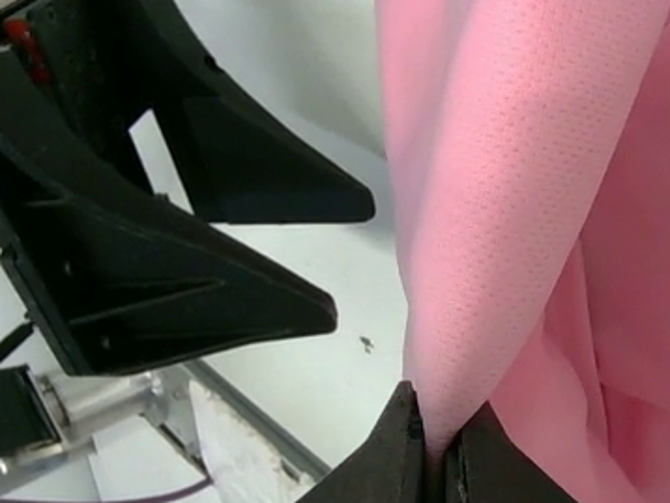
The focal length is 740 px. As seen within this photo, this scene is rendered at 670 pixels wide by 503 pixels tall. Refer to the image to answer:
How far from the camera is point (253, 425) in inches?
21.21

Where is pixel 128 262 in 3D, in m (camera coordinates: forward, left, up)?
(0.235, 0.062, -0.004)

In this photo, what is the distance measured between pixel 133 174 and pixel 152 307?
6.8 cm

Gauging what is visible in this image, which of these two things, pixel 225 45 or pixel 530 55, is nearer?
pixel 530 55

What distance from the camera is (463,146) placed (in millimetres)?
110

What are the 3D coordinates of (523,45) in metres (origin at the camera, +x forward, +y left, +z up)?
(0.104, -0.027, 0.030)

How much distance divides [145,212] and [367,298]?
154 millimetres

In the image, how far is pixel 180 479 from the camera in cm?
72.8

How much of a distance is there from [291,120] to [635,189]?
19.8cm

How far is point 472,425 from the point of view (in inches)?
4.38

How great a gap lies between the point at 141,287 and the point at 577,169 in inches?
6.57

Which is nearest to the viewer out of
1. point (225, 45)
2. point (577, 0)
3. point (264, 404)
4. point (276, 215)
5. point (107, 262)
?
point (577, 0)

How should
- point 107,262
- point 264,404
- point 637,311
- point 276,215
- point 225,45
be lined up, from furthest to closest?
point 264,404 → point 225,45 → point 276,215 → point 107,262 → point 637,311

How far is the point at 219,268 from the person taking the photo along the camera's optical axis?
229 mm

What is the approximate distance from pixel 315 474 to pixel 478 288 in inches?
15.72

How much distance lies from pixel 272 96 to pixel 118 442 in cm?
62.3

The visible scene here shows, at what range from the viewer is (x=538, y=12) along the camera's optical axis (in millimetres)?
103

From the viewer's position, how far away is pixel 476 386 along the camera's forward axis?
110mm

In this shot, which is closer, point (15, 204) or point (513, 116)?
point (513, 116)

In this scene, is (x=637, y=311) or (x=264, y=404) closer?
(x=637, y=311)

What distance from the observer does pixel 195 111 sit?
28.2cm

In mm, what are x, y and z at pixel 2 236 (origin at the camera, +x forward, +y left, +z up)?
(222, 93, 4)

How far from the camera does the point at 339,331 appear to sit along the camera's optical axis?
15.33 inches
